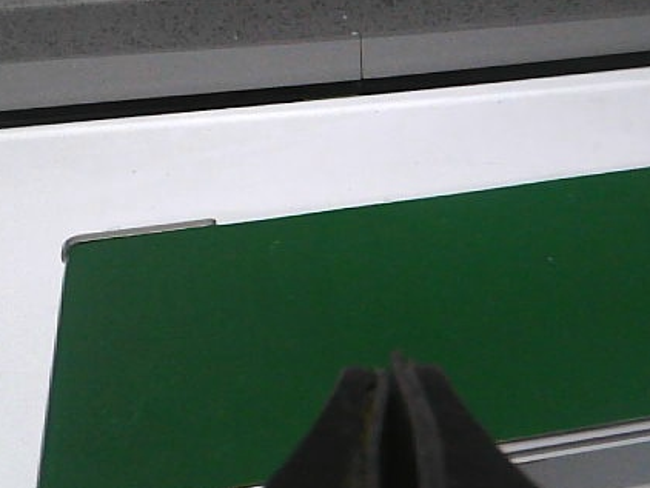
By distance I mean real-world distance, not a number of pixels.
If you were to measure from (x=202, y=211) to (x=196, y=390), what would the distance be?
192 millimetres

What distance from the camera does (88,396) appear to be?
34.6cm

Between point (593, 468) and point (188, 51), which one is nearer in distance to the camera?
point (593, 468)

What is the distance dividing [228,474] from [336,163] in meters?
0.272

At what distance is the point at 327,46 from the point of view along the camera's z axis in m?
0.557

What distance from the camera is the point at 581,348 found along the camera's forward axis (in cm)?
34.4

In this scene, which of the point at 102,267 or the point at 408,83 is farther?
the point at 408,83

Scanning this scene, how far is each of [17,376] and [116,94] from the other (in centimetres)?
23.1

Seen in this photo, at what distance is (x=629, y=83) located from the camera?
577 millimetres

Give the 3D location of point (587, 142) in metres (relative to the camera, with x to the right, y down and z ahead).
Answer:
(0.190, -0.074, 0.536)

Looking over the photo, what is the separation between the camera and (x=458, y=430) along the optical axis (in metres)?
0.091

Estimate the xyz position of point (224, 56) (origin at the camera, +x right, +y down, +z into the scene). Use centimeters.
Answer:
(-7.2, -13.6, 55.6)

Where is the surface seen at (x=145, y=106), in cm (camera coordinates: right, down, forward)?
(-13.5, -10.3, 58.5)

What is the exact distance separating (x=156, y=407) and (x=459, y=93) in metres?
0.354

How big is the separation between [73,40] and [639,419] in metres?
0.429

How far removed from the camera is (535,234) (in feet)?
1.283

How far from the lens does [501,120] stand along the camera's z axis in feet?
1.831

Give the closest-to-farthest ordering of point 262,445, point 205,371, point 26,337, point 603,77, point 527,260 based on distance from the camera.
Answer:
point 262,445 < point 205,371 < point 527,260 < point 26,337 < point 603,77

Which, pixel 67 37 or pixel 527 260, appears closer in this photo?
pixel 527 260

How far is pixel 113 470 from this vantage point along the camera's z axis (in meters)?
0.322

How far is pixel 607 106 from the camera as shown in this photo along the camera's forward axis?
22.06 inches

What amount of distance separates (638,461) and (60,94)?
457 mm

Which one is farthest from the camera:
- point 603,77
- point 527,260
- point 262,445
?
point 603,77
